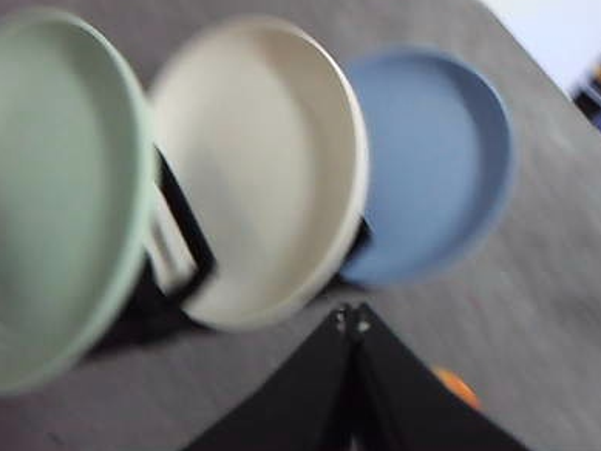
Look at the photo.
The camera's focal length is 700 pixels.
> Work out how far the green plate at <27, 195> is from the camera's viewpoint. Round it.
I'd estimate 40 cm.
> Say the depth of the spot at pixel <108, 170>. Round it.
About 36 cm.
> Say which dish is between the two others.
The cream dish is between the green dish and the blue dish.
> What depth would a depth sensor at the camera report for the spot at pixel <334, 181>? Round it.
It's roughly 41 cm from the lens.
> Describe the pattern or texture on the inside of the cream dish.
The inside of the cream dish looks plain and smooth, with no visible pattern.
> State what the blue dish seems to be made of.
Plastic or glazed ceramic
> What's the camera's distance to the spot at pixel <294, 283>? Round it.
It's about 42 cm away.
